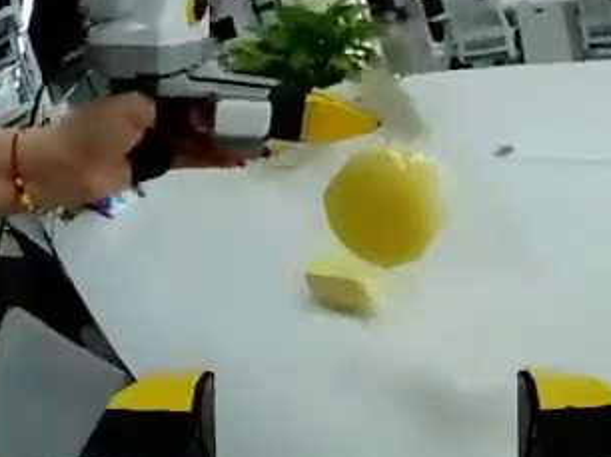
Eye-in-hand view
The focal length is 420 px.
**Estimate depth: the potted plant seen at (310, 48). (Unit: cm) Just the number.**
86.4

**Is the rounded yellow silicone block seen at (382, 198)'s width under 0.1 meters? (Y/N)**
Y

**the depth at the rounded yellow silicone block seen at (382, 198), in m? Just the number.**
0.260

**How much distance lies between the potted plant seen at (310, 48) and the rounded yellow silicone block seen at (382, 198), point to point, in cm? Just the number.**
69.1

